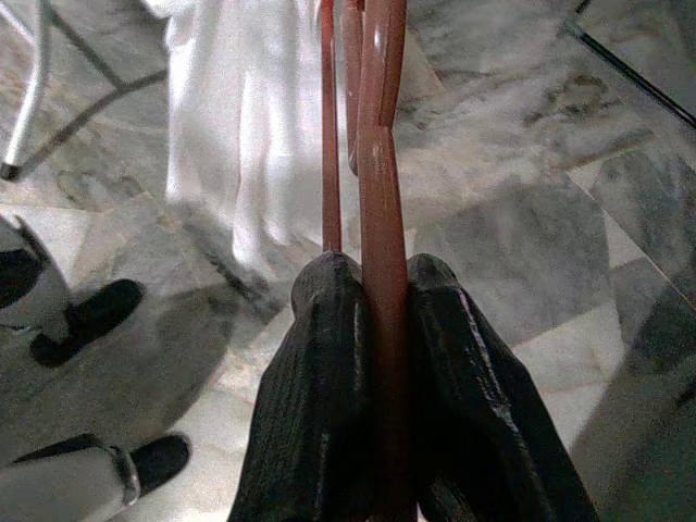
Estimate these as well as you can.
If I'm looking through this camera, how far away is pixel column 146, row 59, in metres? 0.911m
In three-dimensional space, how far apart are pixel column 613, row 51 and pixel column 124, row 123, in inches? 46.5in
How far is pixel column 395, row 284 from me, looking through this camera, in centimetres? 7.6cm
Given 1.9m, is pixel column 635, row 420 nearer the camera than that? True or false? True
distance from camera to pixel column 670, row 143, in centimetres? 103.9cm
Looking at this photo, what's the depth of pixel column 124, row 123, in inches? 33.8in
